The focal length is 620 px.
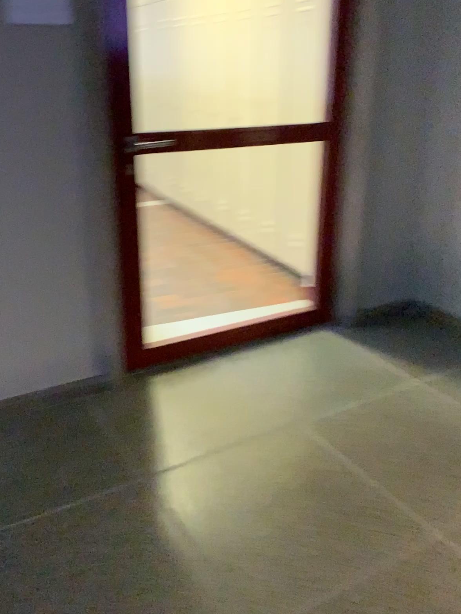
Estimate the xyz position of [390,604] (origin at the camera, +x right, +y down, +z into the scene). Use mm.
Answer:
(434, 804, 1729)

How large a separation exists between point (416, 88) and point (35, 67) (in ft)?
6.38

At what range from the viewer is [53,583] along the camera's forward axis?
1782mm

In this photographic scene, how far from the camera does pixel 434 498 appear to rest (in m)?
2.12

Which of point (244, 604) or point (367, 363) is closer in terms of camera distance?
point (244, 604)

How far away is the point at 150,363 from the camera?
297cm

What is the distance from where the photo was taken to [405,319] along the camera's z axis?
11.5 feet

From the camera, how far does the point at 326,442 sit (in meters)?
2.42

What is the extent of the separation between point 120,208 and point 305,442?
3.87ft

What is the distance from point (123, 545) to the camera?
6.27 ft

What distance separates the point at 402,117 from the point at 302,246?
1.14m

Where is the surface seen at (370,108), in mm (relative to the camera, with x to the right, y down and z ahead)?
(683, -971, 3002)

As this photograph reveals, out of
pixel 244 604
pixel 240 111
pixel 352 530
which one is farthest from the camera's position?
pixel 240 111

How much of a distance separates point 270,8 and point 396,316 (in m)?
2.15

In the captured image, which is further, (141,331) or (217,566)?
(141,331)

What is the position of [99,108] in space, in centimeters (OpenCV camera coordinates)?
(-50, -76, 235)

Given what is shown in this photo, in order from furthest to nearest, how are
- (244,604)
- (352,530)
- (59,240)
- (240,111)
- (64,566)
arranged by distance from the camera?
(240,111)
(59,240)
(352,530)
(64,566)
(244,604)

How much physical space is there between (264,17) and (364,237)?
1.80 m

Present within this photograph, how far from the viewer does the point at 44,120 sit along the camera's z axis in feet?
7.52

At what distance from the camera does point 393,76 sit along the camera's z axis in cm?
307

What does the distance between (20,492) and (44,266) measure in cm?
86

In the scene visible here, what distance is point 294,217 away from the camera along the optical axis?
162 inches

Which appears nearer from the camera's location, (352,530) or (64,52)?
(352,530)
